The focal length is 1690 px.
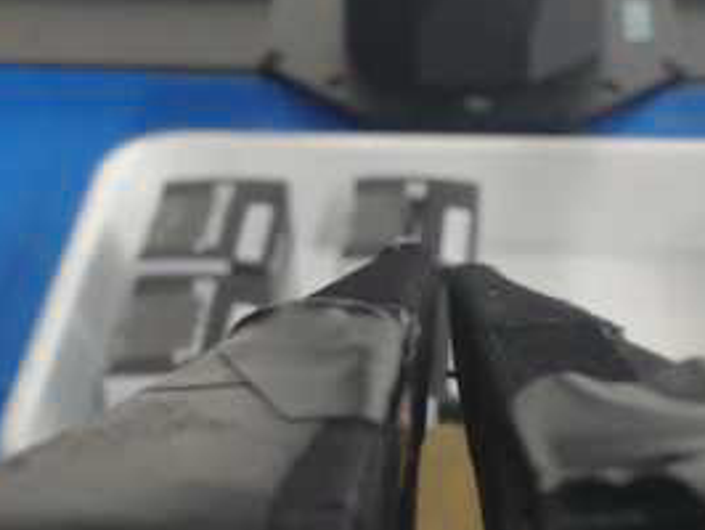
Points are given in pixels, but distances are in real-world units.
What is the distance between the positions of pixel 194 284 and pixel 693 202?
0.685 ft

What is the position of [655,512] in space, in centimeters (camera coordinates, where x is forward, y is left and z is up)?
(6.7, -1.2, -1.0)

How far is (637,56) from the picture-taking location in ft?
2.561

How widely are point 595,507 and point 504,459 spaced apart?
21 mm

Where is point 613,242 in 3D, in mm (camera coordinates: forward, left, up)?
(675, -105, 9)

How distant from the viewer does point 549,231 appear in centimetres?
67.4

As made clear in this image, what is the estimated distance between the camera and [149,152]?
66.8 cm

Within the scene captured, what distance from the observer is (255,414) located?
84 millimetres

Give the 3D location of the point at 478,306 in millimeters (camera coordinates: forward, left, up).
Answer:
(110, -8, -3)

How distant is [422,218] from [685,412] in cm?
54.7

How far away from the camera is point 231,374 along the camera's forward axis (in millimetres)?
93

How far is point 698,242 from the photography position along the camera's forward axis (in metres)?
0.674

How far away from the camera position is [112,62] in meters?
0.822

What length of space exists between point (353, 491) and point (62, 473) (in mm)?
12

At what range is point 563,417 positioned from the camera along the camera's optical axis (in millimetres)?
84

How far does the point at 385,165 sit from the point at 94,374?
5.84 inches

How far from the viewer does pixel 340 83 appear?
2.516ft
